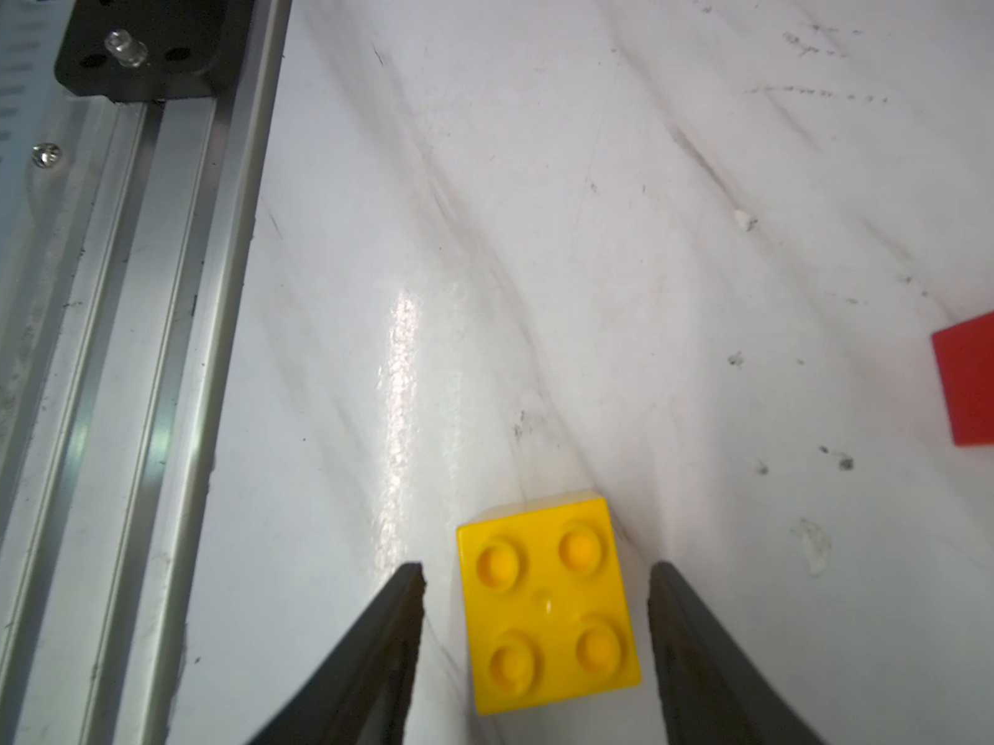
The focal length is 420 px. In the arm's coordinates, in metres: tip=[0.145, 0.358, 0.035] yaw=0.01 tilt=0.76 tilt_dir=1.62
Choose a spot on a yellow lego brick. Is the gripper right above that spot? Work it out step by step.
Yellow lego brick: at (549, 603)
Spot straight below the gripper: (536, 594)
Error right in the picture ≈ 0.003 m
Error up in the picture ≈ 0.000 m
Picture right, in the arm's axes = (cos(yaw), sin(yaw)) = (cos(0.01), sin(0.01)) = (1.000, 0.010)
Picture up, in the arm's axes = (-sin(yaw), cos(yaw)) = (-0.010, 1.000)
Move = error right × picture right + error up × picture up = 0.003 × (1.000, 0.010) + 0.000 × (-0.010, 1.000) = (0.003, 0.000) m
Target = tip + move = (0.145, 0.358) + (0.003, 0.000) = (0.148, 0.358) m
Distance to move = √(0.003² + 0.000²) = 0.003 m
Lined up (within 0.02 m)? 0.003 < 0.02, so yes
